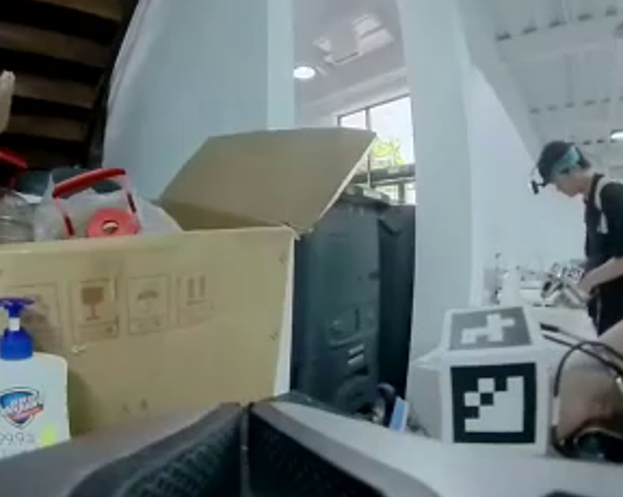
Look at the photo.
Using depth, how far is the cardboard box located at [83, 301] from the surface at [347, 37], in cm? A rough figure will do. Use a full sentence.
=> The actual distance between the cardboard box located at [83, 301] and the surface at [347, 37] is close to 344 cm.
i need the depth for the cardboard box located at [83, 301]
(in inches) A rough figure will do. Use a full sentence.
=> The depth of the cardboard box located at [83, 301] is 11 in.
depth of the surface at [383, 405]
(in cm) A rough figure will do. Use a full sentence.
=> Relative to the camera, the surface at [383, 405] sits at a depth of 141 cm.
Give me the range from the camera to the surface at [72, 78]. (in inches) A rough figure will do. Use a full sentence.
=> The camera is separated from the surface at [72, 78] by 54 in.
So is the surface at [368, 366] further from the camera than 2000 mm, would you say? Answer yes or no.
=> no
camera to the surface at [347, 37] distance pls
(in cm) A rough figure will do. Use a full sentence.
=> The surface at [347, 37] is at a depth of 291 cm.
